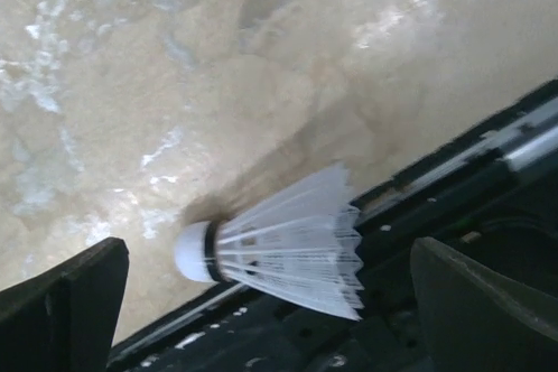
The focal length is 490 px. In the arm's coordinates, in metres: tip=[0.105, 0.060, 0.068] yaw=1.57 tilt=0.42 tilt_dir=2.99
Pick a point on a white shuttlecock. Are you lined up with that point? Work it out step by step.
White shuttlecock: pixel (280, 251)
Where the gripper would land: (260, 160)
Offset right in the picture ~ 0.006 m
Offset up in the picture ~ -0.024 m
Picture right, in the arm's axes = (cos(yaw), sin(yaw)) = (cos(1.57), sin(1.57)) = (0.001, 1.000)
Picture up, in the arm's axes = (-sin(yaw), cos(yaw)) = (-1.000, 0.001)
Move = offset right * picture right + offset up * picture up = 0.006 * (0.001, 1.000) + (-0.024) * (-1.000, 0.001) = (0.024, 0.006) m
Goal = tip + move = (0.105, 0.060) + (0.024, 0.006) = (0.129, 0.066) m
Distance to move = sqrt(0.024**2 + 0.006**2) = 0.025 m
Lined up (within 0.02 m)? 0.025 >= 0.02, so no
